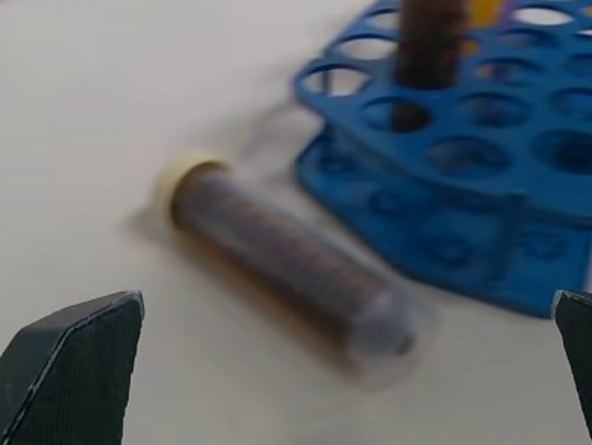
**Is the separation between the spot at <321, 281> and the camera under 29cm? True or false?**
True

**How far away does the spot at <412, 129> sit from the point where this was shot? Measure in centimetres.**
Somewhere near 23.6cm.

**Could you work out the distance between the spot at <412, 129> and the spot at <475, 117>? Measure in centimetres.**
It's about 2.4cm.

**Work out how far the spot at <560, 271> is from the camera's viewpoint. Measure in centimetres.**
Its depth is about 21.7cm.

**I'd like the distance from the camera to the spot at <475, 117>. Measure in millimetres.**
It's about 233mm away.

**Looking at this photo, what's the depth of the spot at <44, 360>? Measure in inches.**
Maybe 2.7in.

